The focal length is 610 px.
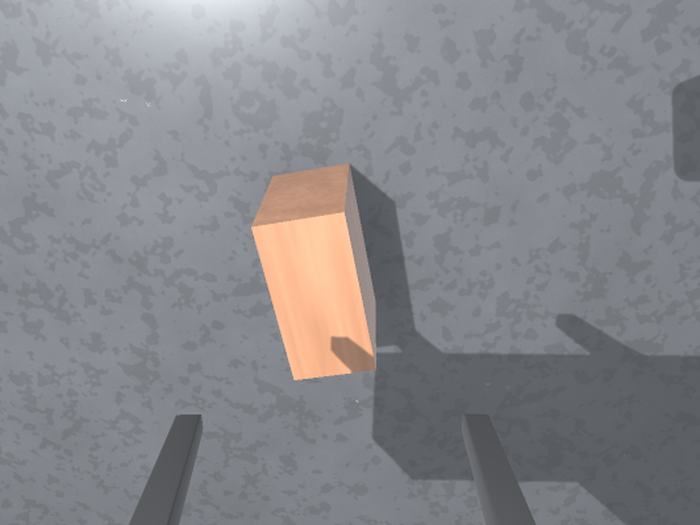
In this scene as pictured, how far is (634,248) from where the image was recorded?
0.306 m

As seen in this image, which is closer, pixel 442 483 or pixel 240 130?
pixel 240 130

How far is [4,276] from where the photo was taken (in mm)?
325

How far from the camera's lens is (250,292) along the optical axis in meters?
0.325

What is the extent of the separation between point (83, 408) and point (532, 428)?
0.886 ft

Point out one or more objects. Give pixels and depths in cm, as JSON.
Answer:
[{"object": "block", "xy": [317, 271], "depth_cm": 24.9}]

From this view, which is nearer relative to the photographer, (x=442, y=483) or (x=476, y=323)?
(x=476, y=323)

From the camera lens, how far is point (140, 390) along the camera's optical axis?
14.11 inches

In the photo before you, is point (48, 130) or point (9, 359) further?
point (9, 359)

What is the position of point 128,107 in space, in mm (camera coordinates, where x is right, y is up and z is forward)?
(-103, 72, 281)

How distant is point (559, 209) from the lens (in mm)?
298

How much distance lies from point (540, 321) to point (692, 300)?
0.078m

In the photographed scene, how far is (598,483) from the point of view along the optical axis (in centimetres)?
38.1

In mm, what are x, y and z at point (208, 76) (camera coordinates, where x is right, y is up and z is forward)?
(-64, 84, 273)

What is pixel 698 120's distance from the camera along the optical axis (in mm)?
276

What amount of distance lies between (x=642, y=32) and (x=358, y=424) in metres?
0.252

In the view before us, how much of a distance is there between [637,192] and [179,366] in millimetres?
260

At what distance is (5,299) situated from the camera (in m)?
0.332
